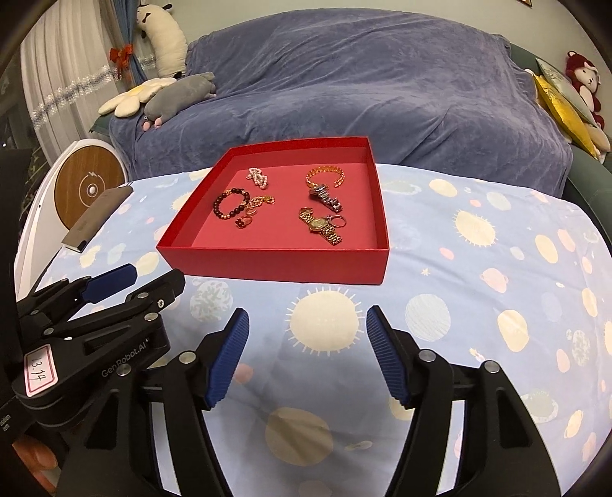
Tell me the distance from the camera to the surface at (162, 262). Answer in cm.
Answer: 27.4 centimeters
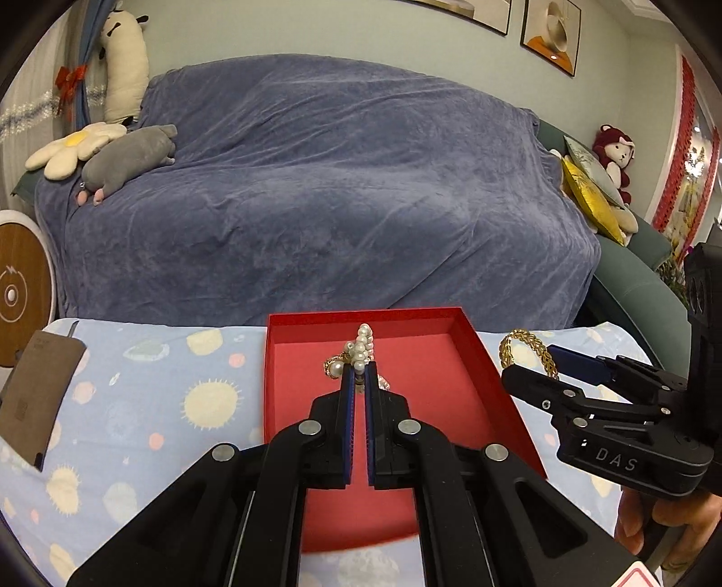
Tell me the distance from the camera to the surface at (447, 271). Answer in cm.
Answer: 79.4 centimeters
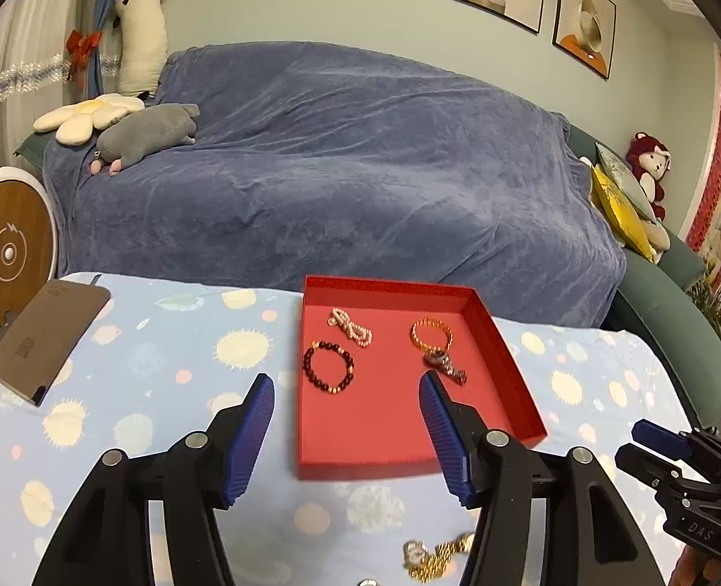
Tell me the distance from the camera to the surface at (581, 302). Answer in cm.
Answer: 92.7 centimeters
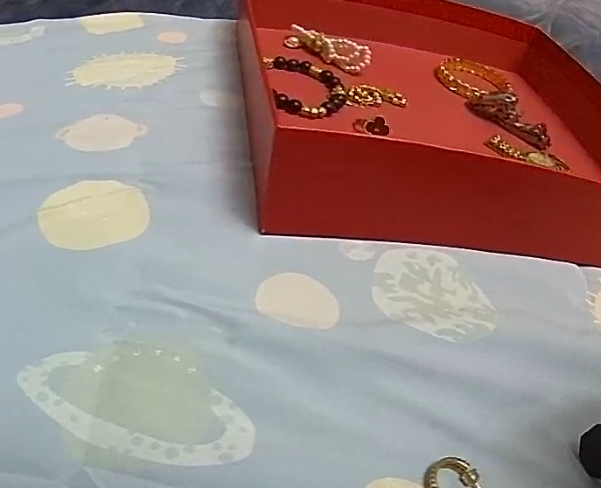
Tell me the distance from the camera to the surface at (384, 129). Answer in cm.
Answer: 28.1 centimeters
